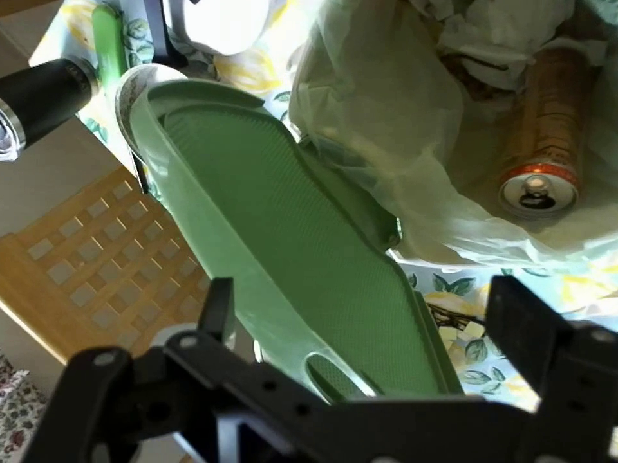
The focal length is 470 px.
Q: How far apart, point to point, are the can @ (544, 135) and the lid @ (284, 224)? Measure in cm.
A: around 22.8 cm
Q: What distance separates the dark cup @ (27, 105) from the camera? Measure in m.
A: around 0.576 m
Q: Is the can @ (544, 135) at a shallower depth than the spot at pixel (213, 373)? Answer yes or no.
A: no
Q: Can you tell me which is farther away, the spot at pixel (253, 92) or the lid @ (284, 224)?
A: the spot at pixel (253, 92)
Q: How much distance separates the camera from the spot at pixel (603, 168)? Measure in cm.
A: around 37.1 cm
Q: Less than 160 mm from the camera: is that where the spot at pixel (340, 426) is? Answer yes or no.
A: yes
